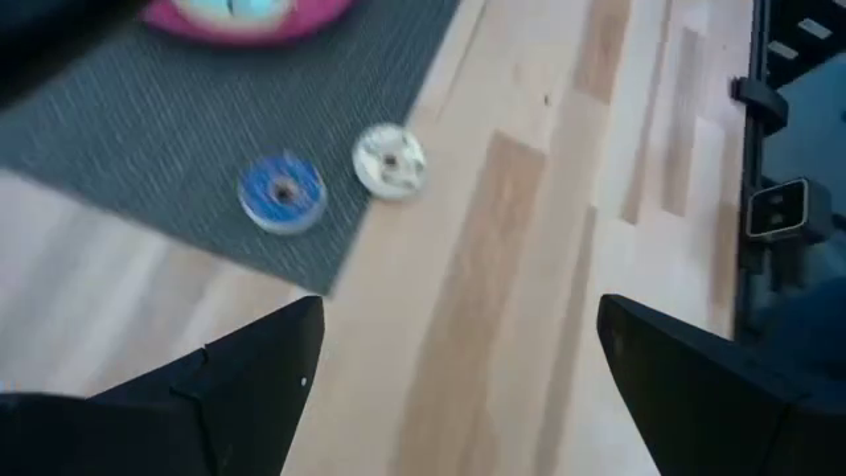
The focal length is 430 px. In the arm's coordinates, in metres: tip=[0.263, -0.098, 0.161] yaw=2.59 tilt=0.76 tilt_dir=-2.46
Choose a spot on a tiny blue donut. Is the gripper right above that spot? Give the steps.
Tiny blue donut: at (283, 189)
Spot straight below the gripper: (361, 367)
Offset right in the picture ≈ -0.055 m
Offset up in the picture ≈ 0.101 m
Picture right, in the arm's axes = (cos(yaw), sin(yaw)) = (cos(2.59), sin(2.59)) = (-0.852, 0.524)
Picture up, in the arm's axes = (-sin(yaw), cos(yaw)) = (-0.524, -0.852)
Move = offset right × picture right + offset up × picture up = -0.055 × (-0.852, 0.524) + 0.101 × (-0.524, -0.852) = (-0.006, -0.115) m
Goal = tip + move = (0.263, -0.098) + (-0.006, -0.115) = (0.257, -0.213) m
Length of the move = √((-0.006)² + (-0.115)²) = 0.115 m
Lined up (within 0.02 m)? 0.115 ≥ 0.02, so no
